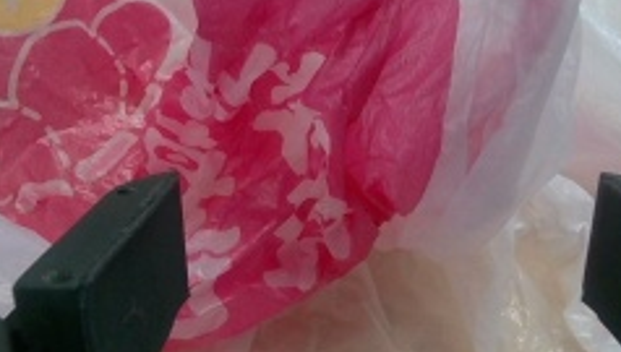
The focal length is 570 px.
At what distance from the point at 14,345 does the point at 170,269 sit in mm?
29

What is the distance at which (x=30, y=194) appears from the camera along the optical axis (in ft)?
0.667

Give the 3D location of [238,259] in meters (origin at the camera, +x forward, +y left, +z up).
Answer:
(0.149, 0.019, -0.022)

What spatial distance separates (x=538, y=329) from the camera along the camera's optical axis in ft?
0.620

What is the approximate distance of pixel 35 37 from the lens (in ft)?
0.680

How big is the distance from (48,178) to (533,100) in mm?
171

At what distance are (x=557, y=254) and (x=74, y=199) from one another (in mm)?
174

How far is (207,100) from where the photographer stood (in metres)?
0.155

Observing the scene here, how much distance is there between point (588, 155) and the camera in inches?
7.96

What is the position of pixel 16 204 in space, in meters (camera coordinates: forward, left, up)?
(0.199, 0.101, -0.010)

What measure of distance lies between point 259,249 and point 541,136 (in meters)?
0.077

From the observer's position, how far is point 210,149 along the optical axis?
6.99 inches

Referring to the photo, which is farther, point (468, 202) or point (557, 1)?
point (468, 202)

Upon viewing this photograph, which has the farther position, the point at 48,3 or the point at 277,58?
the point at 48,3

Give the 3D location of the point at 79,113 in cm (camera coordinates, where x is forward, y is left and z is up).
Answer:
(22.5, 9.0, 2.5)

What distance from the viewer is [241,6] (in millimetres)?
119

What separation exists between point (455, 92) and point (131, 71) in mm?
152

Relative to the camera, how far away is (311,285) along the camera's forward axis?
16.3cm

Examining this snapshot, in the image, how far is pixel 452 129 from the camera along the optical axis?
4.94 inches

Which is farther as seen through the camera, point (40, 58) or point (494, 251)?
point (40, 58)

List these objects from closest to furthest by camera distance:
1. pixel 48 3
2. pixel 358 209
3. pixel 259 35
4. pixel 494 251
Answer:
1. pixel 259 35
2. pixel 358 209
3. pixel 494 251
4. pixel 48 3

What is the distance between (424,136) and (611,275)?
1.98 inches

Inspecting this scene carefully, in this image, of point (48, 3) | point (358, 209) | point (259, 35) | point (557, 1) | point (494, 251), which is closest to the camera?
point (557, 1)
